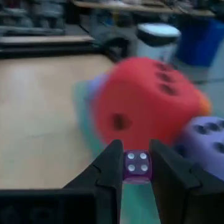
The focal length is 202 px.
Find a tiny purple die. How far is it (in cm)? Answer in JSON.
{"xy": [136, 165], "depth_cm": 9.6}
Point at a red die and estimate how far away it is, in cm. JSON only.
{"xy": [146, 102], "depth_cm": 16.2}
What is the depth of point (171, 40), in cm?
238.5
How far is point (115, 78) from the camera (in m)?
0.179
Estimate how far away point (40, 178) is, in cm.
24.7
